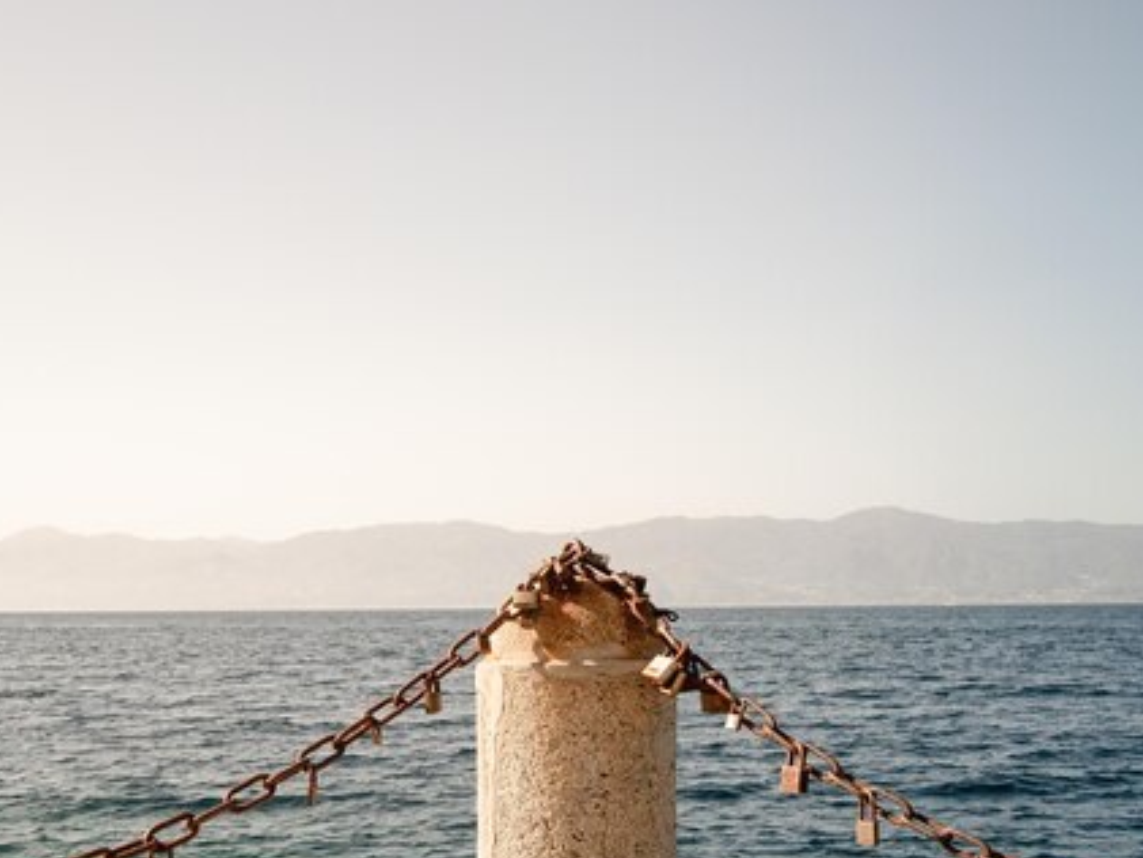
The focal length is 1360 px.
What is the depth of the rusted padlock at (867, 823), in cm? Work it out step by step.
Endpoints: (867, 798), (867, 848)
Actual size ≈ 18.9 cm
Apparent size = 848 − 798 = 50 px
Depth = focal length × actual size ÷ apparent size = 1360 × 18.9 ÷ 50 = 514.1 cm
